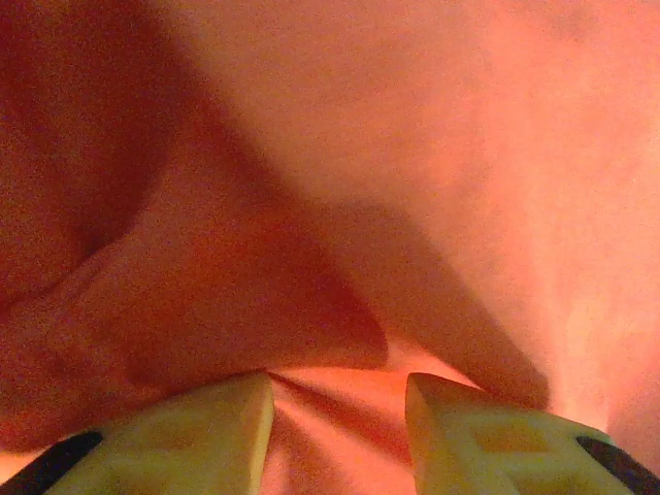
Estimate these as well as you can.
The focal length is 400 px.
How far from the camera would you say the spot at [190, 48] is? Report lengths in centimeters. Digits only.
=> 7.1
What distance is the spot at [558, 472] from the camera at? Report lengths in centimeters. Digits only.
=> 5.6
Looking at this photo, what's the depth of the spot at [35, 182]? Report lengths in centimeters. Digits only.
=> 6.5
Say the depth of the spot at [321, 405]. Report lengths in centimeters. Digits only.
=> 9.7
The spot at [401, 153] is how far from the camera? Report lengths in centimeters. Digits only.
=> 9.3
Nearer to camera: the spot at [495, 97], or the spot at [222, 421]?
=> spot at [222, 421]
